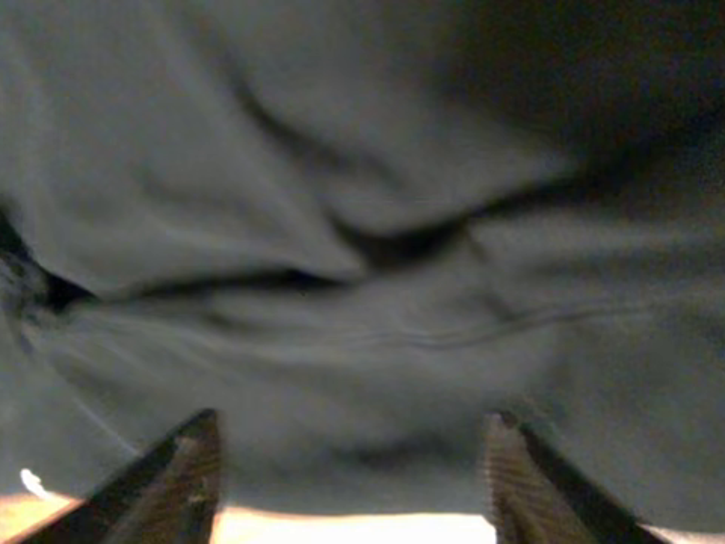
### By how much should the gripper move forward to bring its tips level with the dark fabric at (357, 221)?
9.6cm

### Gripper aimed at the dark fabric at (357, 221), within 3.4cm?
Yes

